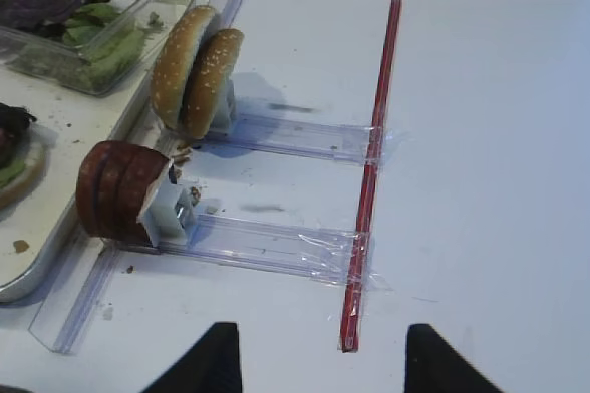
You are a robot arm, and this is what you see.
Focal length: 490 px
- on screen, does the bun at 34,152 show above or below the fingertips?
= above
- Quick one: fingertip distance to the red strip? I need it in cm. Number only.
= 27.8
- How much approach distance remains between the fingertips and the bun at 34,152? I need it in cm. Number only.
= 26.2
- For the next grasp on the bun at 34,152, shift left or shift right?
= left
